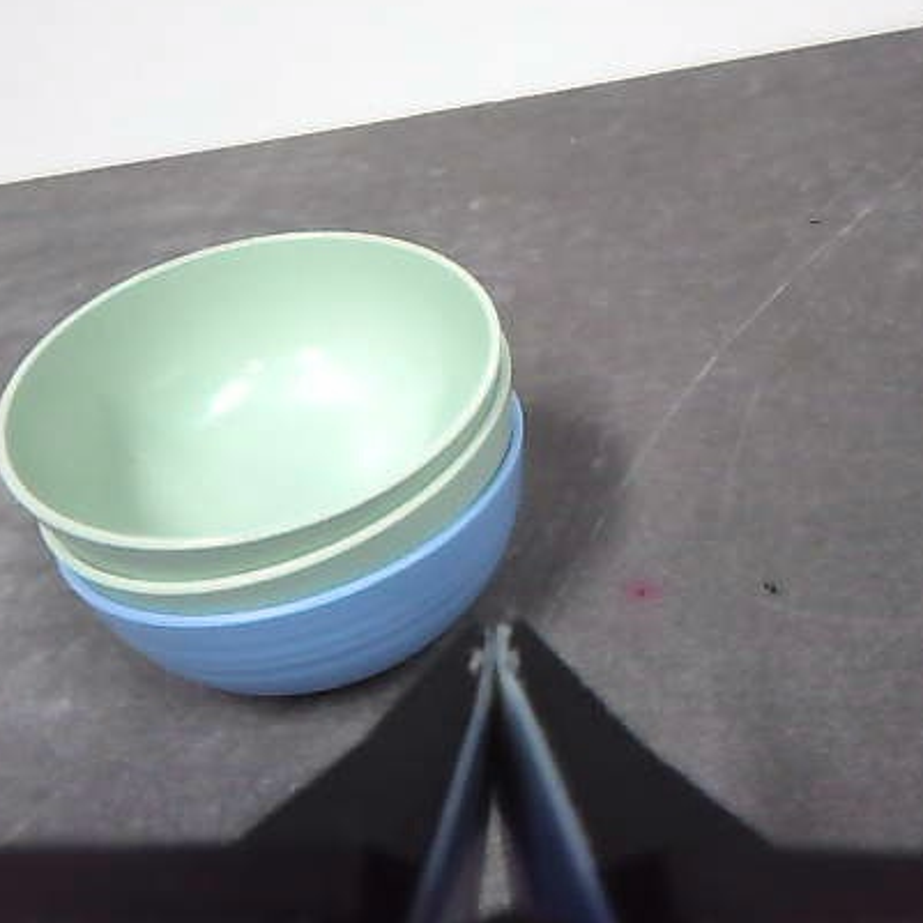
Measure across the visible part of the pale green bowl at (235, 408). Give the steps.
True size ≈ 13.0 cm
Opposite edges: (7, 484), (496, 321)
Size in the image = √((496 - 7)² + (484 - 321)²) = 515 px
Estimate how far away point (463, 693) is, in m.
0.106
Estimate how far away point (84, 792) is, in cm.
28.3
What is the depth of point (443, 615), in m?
0.278
